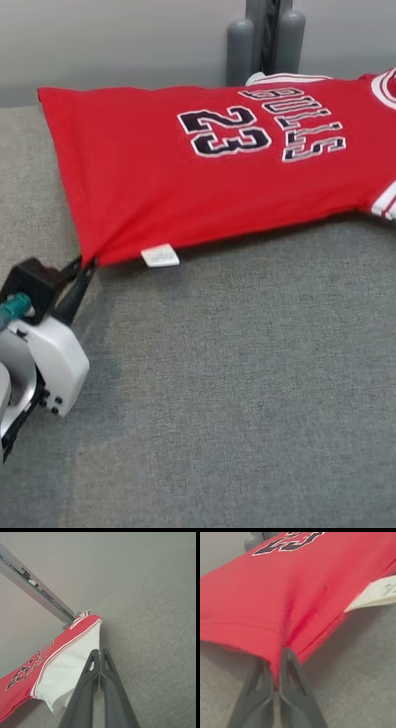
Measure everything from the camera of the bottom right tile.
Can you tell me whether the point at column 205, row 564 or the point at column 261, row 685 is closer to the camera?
point at column 261, row 685
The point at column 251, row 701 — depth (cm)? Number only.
7.6
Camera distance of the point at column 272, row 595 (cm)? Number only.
17.0
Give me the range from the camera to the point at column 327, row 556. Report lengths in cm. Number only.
18.8
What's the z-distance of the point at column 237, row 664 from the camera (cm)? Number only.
19.1
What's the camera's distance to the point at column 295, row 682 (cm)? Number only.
8.4
